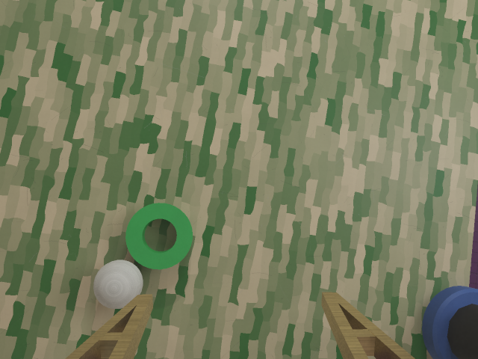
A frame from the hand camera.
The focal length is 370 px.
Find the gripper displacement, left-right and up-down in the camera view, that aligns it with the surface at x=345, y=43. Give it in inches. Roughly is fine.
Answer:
Right 5 inches, then up 5 inches.
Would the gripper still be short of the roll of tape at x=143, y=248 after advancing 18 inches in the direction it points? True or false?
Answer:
False.
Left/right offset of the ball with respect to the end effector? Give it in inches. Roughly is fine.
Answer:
Left 4 inches.
